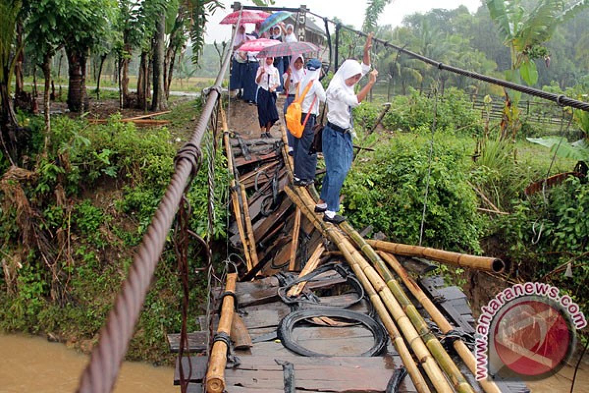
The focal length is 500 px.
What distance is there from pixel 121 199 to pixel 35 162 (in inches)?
55.4

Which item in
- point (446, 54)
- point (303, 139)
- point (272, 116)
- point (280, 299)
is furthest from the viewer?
point (446, 54)

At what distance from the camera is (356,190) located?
620cm

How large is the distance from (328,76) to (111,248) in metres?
7.49

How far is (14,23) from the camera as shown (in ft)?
22.3

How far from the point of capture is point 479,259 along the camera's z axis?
275cm

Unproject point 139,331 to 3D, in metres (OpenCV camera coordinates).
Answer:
(-2.06, 1.80, 6.70)

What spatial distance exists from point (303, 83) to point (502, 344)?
10.3 feet

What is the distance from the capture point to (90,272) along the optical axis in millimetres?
6953

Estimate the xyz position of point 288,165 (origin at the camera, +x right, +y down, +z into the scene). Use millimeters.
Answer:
(-74, -369, 6059)

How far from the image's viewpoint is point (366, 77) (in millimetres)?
19031

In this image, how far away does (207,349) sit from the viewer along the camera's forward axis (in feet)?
7.86

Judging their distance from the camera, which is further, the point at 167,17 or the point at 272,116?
the point at 167,17

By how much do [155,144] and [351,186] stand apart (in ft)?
9.34

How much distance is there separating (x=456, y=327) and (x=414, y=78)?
72.6 ft

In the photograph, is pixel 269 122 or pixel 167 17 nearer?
pixel 269 122

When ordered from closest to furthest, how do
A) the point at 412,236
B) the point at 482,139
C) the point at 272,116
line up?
the point at 412,236 < the point at 272,116 < the point at 482,139

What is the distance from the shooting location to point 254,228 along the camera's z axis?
584 cm

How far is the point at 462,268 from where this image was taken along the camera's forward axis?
6.92 metres

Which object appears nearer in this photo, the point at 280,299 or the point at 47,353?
the point at 280,299

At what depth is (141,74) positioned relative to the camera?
10500 mm

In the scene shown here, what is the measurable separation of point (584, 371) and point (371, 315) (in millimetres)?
5438

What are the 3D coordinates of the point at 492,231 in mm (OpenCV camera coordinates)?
(2892, 512, 7355)
